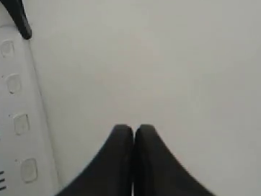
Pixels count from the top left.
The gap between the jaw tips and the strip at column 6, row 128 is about 23 cm.
